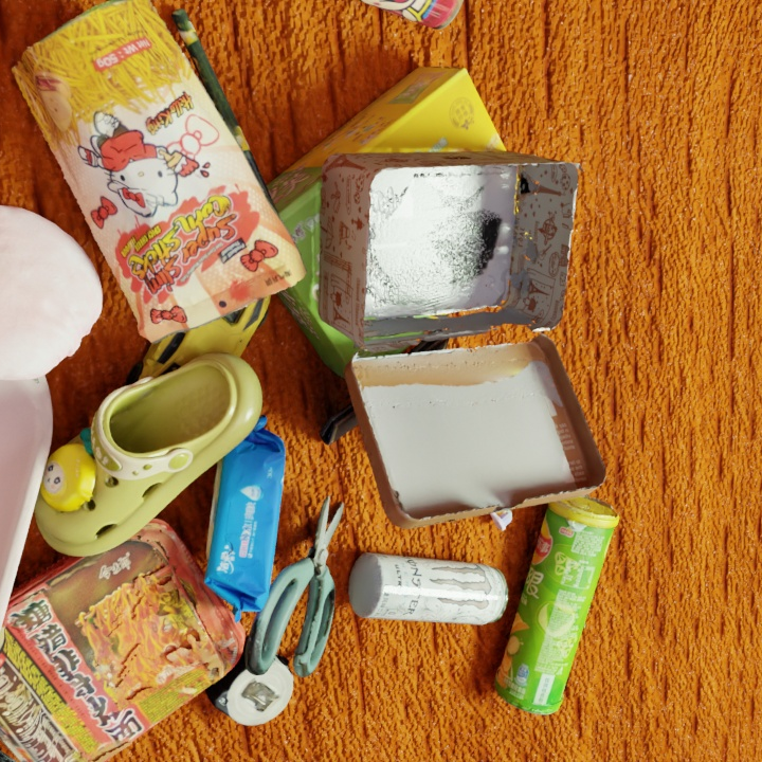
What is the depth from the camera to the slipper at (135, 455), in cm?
67.4
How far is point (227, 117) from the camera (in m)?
0.669
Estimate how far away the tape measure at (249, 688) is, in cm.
85.2
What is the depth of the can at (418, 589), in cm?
89.9
